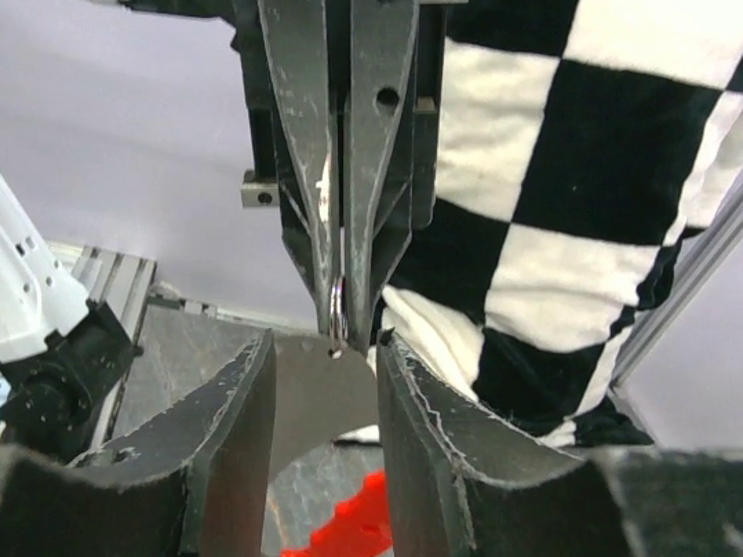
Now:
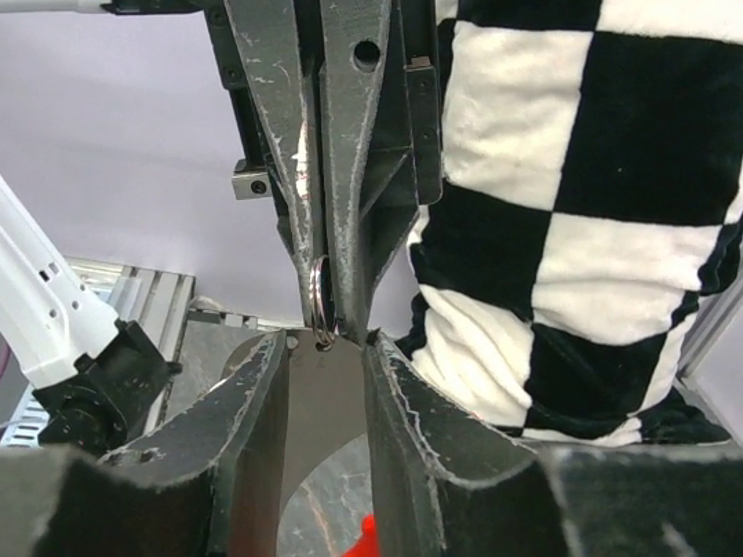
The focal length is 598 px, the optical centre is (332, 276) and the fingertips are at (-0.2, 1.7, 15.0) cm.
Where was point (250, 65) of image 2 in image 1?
[283, 97]
